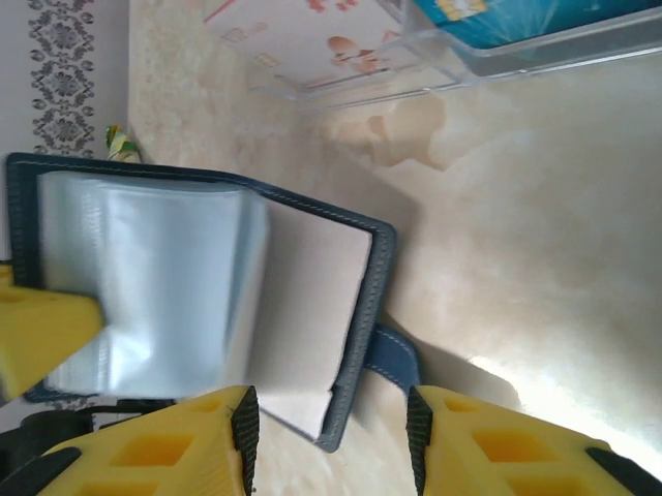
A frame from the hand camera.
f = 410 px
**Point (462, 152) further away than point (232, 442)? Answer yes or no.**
Yes

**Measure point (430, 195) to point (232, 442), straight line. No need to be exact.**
107 mm

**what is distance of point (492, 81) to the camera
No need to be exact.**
126 mm

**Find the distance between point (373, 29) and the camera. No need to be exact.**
133 mm

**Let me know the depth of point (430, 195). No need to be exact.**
148 mm

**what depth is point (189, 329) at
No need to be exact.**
161 mm

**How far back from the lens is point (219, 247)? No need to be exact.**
154 mm

